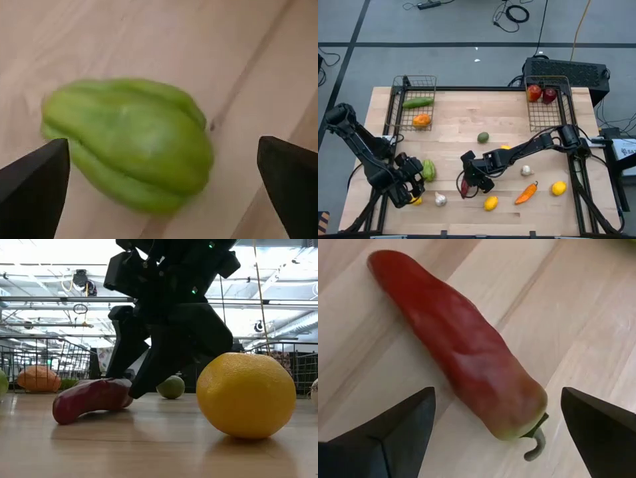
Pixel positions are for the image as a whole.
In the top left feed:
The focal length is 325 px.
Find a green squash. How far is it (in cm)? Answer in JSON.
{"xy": [131, 144], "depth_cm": 16.4}
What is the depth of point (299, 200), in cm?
8.1
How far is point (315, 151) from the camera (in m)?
0.208
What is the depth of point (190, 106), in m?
0.187
